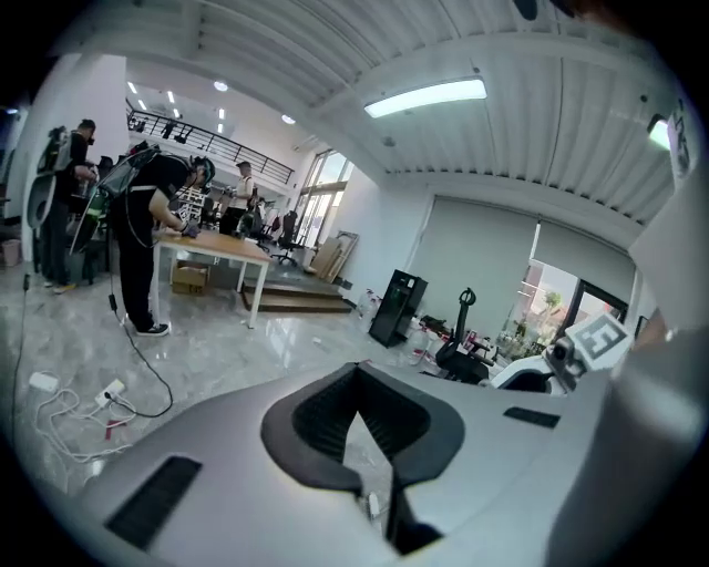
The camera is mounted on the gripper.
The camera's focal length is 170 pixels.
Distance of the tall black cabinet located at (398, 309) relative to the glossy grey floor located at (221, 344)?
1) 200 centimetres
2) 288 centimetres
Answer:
1) 200 centimetres
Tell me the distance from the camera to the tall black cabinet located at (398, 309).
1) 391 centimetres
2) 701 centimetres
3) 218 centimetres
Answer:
3) 218 centimetres
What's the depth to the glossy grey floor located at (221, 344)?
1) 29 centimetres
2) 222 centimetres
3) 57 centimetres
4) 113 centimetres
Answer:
4) 113 centimetres
